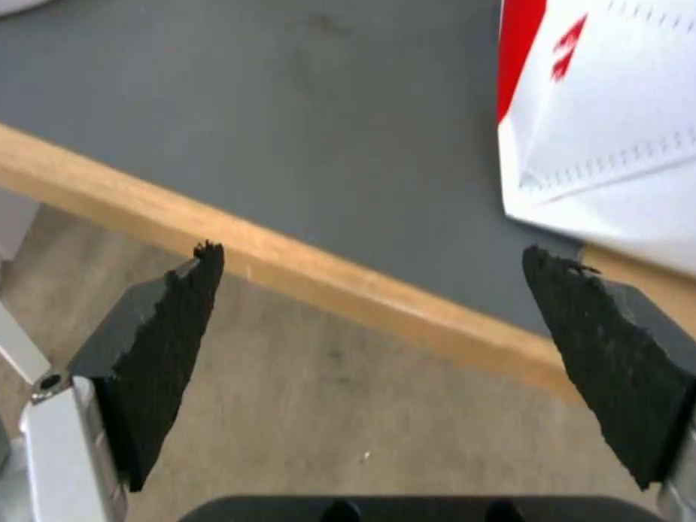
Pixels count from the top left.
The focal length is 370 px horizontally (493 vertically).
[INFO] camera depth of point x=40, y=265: 113 centimetres
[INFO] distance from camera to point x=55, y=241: 117 centimetres
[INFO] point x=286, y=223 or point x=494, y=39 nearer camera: point x=286, y=223
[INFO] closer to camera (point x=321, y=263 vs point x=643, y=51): point x=643, y=51
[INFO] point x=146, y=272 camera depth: 113 centimetres
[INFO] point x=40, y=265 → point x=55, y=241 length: 7 centimetres
